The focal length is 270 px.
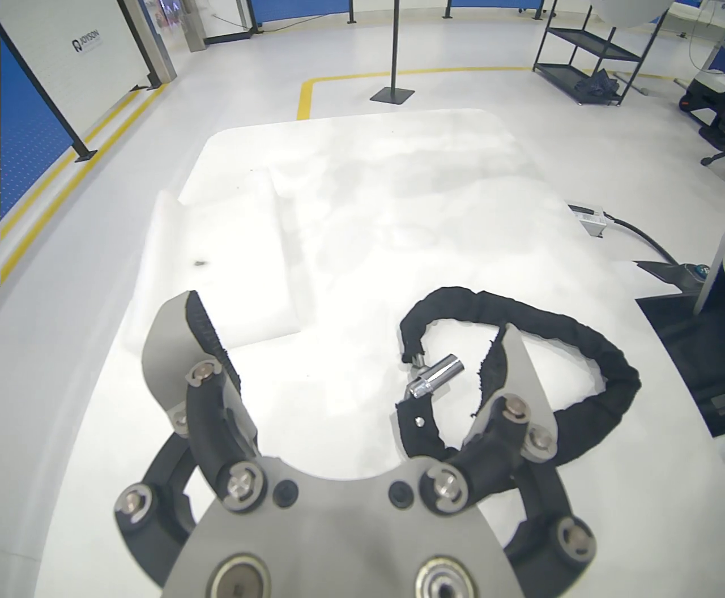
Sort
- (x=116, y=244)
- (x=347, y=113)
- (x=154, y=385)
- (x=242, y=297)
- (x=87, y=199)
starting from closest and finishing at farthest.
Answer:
(x=154, y=385), (x=242, y=297), (x=116, y=244), (x=87, y=199), (x=347, y=113)

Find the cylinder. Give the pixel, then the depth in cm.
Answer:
(436, 377), 22.1 cm

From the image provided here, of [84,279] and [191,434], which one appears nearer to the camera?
[191,434]

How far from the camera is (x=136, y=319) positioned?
0.830 ft

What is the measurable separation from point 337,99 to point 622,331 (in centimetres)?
260.2

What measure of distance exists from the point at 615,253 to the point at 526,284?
126.4 cm

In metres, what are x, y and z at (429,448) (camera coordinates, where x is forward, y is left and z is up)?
(0.204, -0.063, -0.111)

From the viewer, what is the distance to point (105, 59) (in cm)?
214.5

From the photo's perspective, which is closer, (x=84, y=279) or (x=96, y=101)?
(x=84, y=279)

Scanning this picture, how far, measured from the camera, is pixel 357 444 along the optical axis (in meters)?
0.229

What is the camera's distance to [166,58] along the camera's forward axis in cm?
280.8

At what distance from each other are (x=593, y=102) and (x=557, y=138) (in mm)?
828

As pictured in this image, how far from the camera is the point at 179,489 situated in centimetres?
7.6

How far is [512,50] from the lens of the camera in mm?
2665

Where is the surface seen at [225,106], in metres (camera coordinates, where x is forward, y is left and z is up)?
(2.295, 1.075, 1.733)

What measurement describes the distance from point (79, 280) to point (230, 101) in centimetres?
205.1

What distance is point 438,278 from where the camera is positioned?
32.2 cm

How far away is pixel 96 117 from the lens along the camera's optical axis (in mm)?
2143
